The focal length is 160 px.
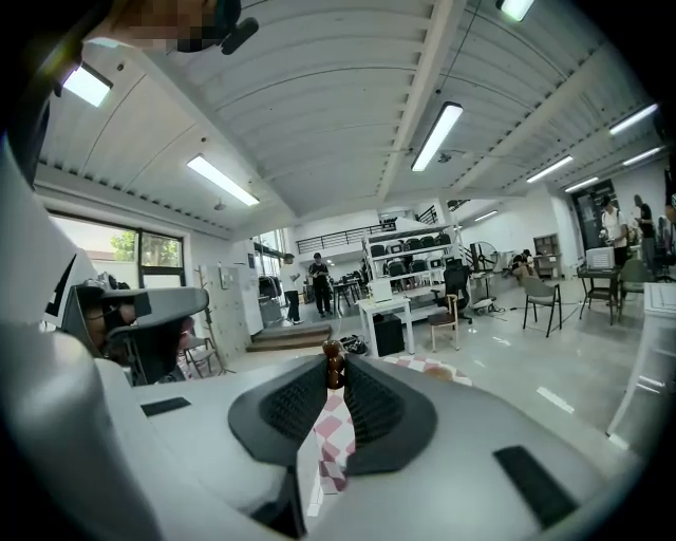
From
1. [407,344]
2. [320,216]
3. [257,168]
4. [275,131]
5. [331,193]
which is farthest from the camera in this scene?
[320,216]

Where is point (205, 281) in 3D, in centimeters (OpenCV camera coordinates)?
(-231.5, 18.1, 228.8)

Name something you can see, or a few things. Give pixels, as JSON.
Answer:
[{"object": "bottle", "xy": [335, 365]}]

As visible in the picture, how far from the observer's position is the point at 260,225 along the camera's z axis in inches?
136.00

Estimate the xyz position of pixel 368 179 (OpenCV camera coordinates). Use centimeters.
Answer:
(53.2, -169.3, 267.1)

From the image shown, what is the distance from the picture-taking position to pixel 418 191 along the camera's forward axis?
334.6 cm

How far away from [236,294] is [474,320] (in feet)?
15.164

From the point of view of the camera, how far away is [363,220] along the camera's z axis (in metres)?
5.100

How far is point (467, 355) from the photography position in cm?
147.4

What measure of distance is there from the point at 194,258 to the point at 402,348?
12.878 ft

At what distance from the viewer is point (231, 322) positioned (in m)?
2.671

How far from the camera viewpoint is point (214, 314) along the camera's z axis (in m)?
2.311

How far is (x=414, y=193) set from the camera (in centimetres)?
335.6

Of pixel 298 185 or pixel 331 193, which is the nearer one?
pixel 298 185

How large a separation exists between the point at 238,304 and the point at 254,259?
1.890m

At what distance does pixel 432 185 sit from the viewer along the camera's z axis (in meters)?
3.133

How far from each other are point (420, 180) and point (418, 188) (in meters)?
0.382

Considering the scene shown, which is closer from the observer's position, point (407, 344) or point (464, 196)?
point (407, 344)
